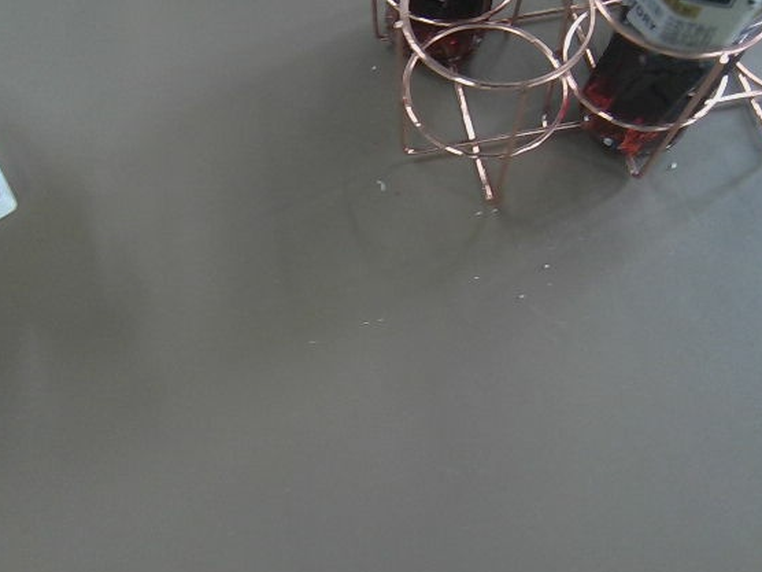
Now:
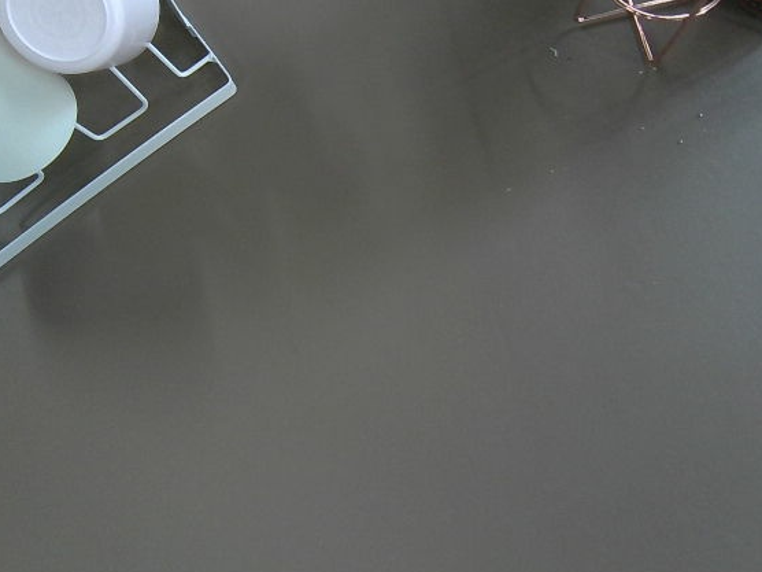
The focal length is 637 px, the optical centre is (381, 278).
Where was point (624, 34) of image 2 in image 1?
[462, 170]
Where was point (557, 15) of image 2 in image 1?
[389, 145]
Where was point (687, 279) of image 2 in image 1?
[517, 469]
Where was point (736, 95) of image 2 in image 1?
[589, 245]
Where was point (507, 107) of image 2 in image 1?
[321, 245]
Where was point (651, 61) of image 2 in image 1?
[490, 201]
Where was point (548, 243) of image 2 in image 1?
[351, 413]
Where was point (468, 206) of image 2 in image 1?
[259, 360]
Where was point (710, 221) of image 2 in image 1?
[550, 396]
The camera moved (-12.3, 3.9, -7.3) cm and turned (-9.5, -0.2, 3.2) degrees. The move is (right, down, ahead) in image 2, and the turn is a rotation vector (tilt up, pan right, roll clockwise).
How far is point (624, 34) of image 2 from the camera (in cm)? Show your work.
Match in image 1: (462, 170)
Lens distortion: small
Corrected for the turn = (462, 170) rotated by (9.5, 0.2, -3.2) degrees = (458, 52)
Disparity in x = 458 - 624 = -166 px
Pixels from centre = 458 - 381 = 77 px
Depth = (focal length * move right - pixels from centre * move ahead) / disparity = (637 * (-12.3) - 77 * (-7.3)) / (-166) = (-7835.1 - (-562.1)) / (-166) = -7273 / (-166) = 43.8 cm
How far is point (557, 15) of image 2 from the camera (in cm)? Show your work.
Match in image 1: (389, 145)
Lens distortion: small
Corrected for the turn = (389, 145) rotated by (9.5, 0.2, -3.2) degrees = (381, 29)
Disparity in x = 381 - 557 = -176 px
Pixels from centre = 381 - 381 = 0 px
Depth = (focal length * move right - pixels from centre * move ahead) / disparity = (637 * (-12.3) - 0 * (-7.3)) / (-176) = (-7835.1 - 0) / (-176) = -7835.1 / (-176) = 44.5 cm
